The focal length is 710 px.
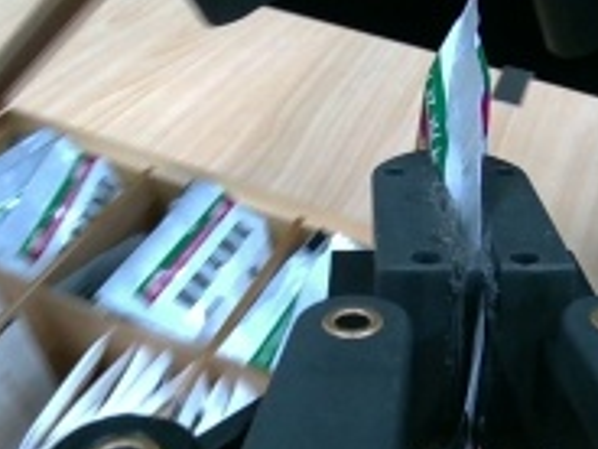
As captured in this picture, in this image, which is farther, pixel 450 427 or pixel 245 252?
pixel 245 252

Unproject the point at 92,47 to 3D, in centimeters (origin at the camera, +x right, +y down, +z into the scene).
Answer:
(-14.1, -12.3, 51.6)

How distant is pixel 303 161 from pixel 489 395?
1.143 feet

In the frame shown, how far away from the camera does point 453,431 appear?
0.086 m

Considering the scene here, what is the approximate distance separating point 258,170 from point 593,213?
197 mm

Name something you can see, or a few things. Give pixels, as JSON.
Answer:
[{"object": "white-green-red paper sachet", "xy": [459, 102]}]

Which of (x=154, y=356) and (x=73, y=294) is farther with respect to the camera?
(x=73, y=294)

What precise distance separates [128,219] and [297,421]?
0.814 ft

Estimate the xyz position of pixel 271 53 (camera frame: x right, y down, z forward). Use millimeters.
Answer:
(-18, -122, 513)

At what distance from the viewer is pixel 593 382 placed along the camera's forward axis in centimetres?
6.5

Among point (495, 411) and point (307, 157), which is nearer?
point (495, 411)

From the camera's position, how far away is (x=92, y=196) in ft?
0.978

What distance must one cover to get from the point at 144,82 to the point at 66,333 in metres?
0.259

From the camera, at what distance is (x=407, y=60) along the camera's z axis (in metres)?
0.511

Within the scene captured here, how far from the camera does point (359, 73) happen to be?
49.6 cm

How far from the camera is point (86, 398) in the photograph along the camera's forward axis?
24.1 cm

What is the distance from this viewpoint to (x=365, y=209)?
1.300 ft

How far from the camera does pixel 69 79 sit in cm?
48.6
